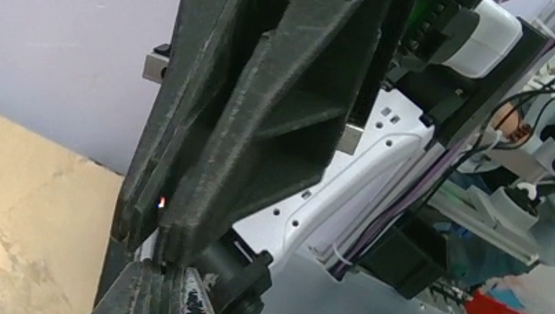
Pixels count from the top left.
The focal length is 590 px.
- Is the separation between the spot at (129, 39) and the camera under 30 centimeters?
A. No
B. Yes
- A.
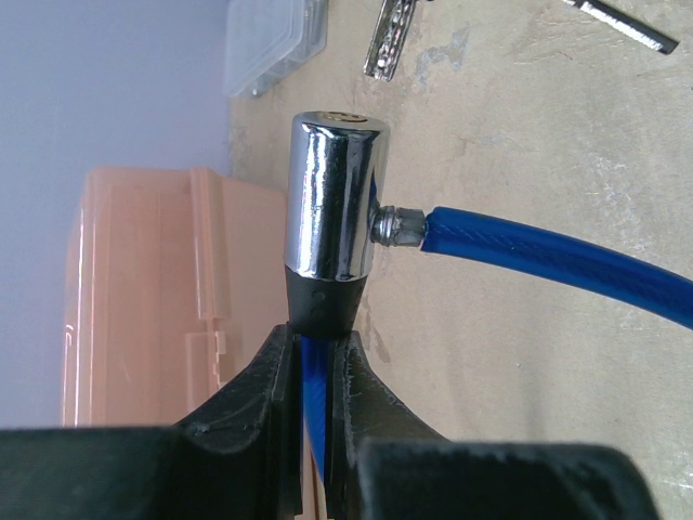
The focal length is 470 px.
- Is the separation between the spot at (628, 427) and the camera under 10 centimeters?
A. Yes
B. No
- B.
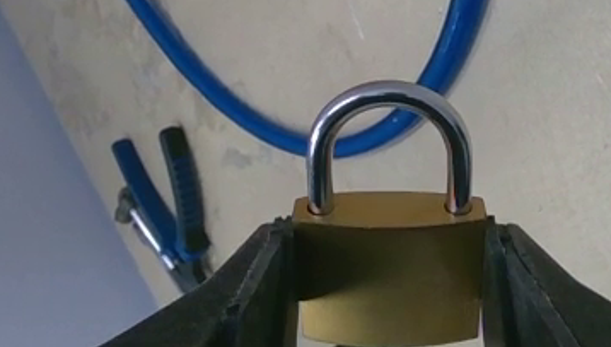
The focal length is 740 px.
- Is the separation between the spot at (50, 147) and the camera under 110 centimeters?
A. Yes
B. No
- A.
